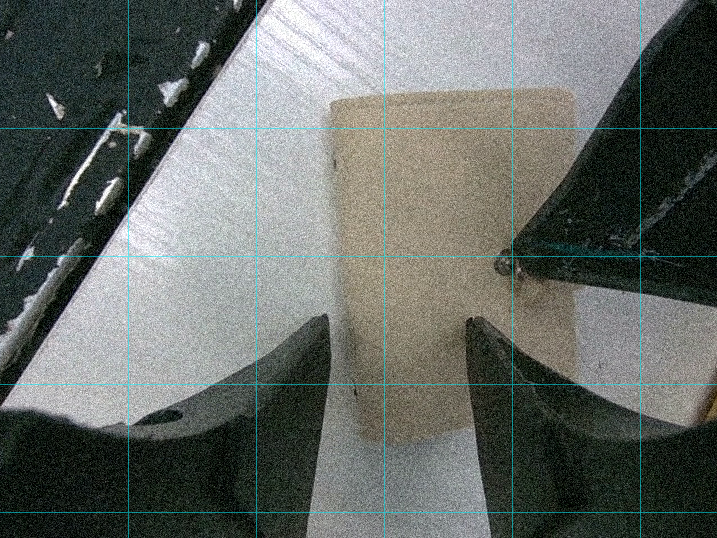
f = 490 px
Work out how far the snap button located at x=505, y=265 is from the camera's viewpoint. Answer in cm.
Around 14.7 centimeters.
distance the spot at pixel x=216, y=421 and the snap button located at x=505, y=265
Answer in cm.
Around 10.3 centimeters.
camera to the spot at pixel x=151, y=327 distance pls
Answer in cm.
Around 14.8 centimeters.
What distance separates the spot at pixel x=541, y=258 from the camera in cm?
Around 13.0 centimeters.
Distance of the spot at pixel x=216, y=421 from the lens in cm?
Around 7.2 centimeters.
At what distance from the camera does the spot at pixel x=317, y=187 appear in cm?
Around 15.1 centimeters.
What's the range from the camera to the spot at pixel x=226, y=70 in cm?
Around 14.1 centimeters.
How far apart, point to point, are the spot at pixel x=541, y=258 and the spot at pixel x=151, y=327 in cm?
Around 11.4 centimeters.
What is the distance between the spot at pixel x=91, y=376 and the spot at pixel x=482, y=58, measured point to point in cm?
Around 15.4 centimeters.
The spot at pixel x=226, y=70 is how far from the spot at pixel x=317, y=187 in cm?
Around 4.1 centimeters.
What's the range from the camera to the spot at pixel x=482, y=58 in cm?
Around 15.5 centimeters.
